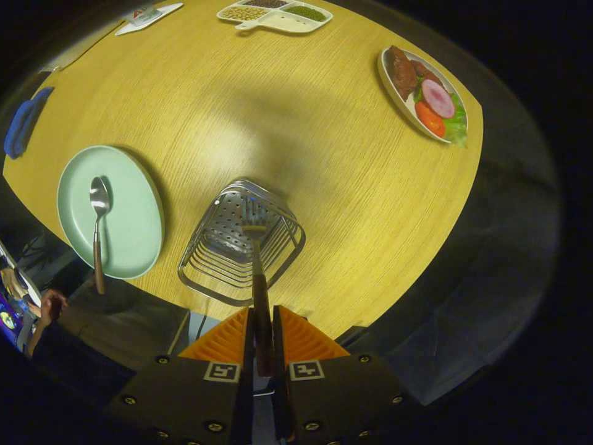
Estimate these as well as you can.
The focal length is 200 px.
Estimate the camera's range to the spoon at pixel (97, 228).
7.0 inches
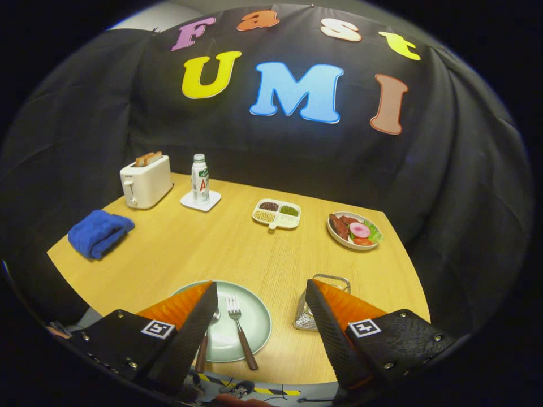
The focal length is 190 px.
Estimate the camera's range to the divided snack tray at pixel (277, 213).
23.2 inches
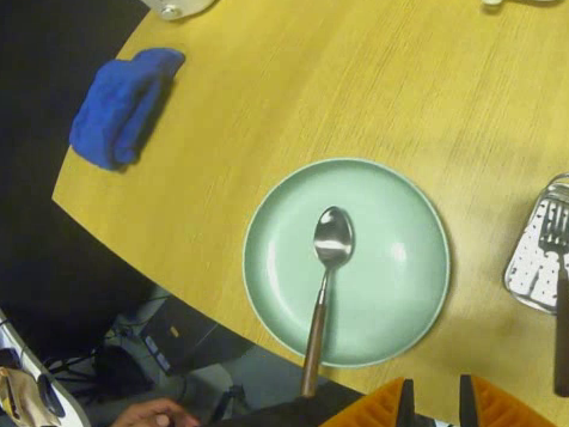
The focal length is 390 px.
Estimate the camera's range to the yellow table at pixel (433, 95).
14.2 inches
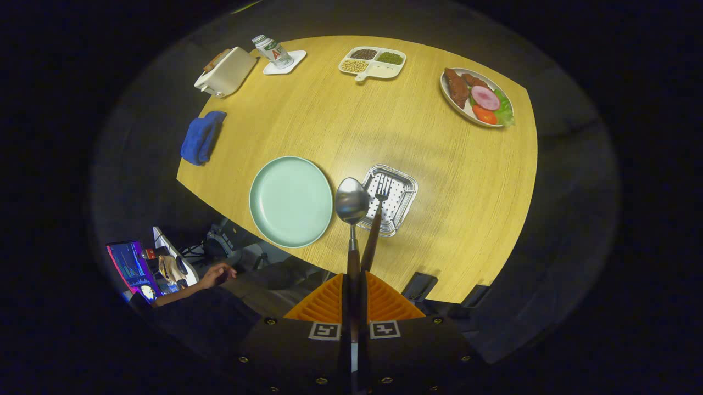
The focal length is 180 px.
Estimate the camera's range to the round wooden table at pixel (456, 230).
12.4 inches
